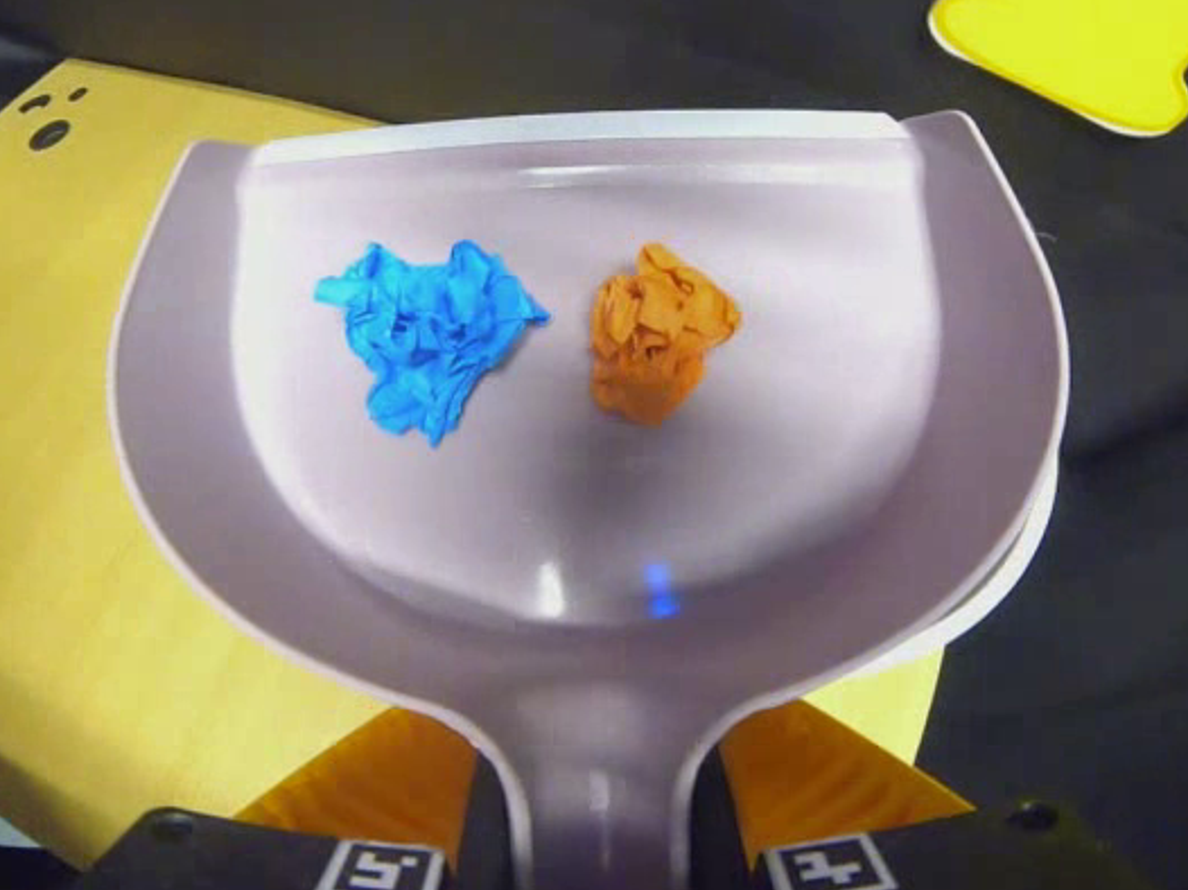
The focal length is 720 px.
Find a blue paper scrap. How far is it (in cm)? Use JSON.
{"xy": [443, 315], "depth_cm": 15.3}
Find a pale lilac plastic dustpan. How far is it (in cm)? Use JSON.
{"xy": [583, 581], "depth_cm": 13.3}
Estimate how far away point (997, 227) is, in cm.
13.4
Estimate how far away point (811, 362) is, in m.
0.15
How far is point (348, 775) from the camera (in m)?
0.09
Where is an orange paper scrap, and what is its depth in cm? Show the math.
Location: (665, 315)
Edge pixels: (596, 301), (702, 375)
Span in the image = √((702 − 596)² + (375 − 301)²) = 129 px
Actual span ≈ 2.8 cm
Distance = focal length × actual span / span in the image = 720 × 2.8 / 129 = 15.6 cm
